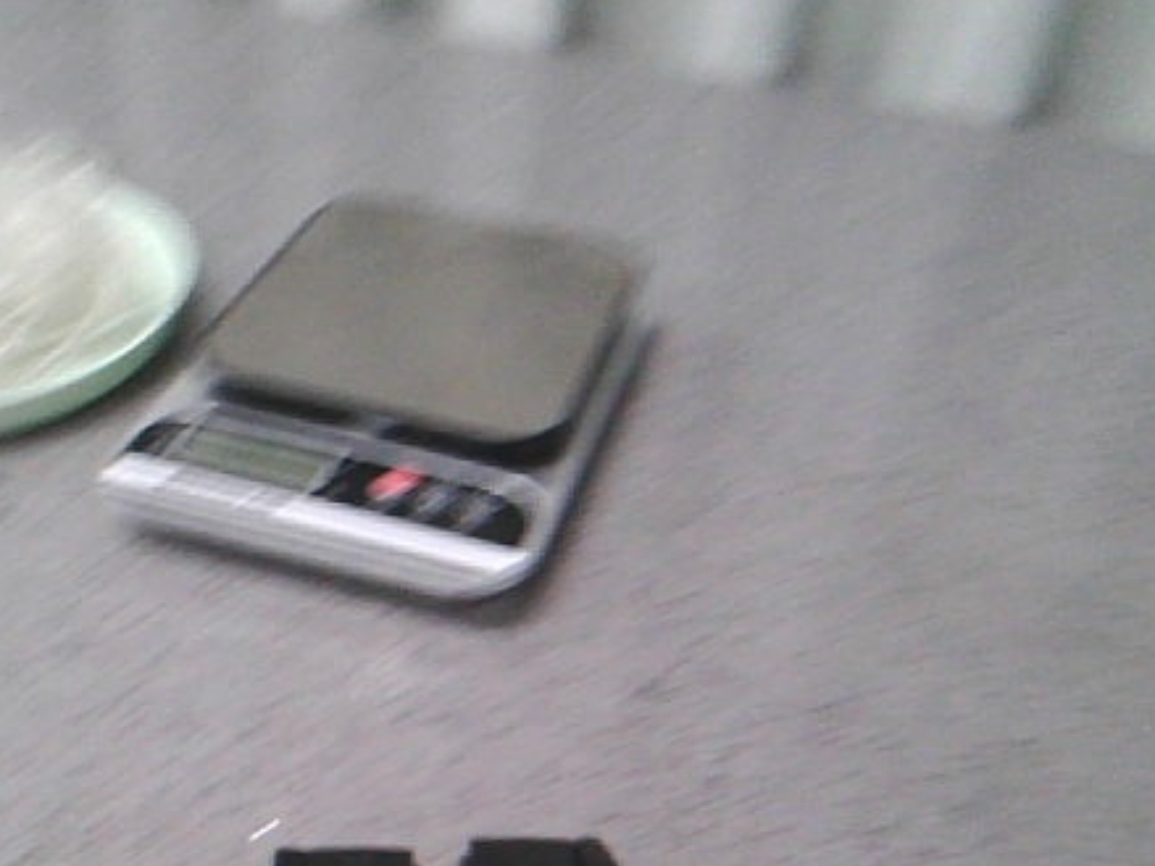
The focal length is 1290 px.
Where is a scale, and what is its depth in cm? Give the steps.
Pixel: (393, 411)
Opposite edges: (204, 341), (598, 439)
Size in the image = √((598 - 204)² + (439 - 341)²) = 406 px
True size ≈ 14.2 cm
Depth = focal length · true size / size in the image = 1290 · 14.2 / 406 = 45.1 cm
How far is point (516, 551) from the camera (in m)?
0.399
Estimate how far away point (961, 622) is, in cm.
41.3
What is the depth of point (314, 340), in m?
0.460
